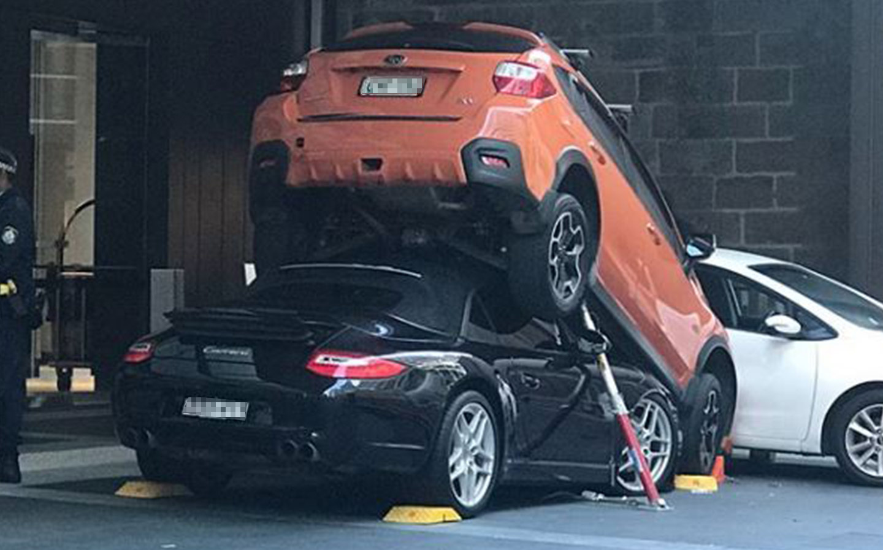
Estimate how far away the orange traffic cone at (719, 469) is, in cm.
1322.7
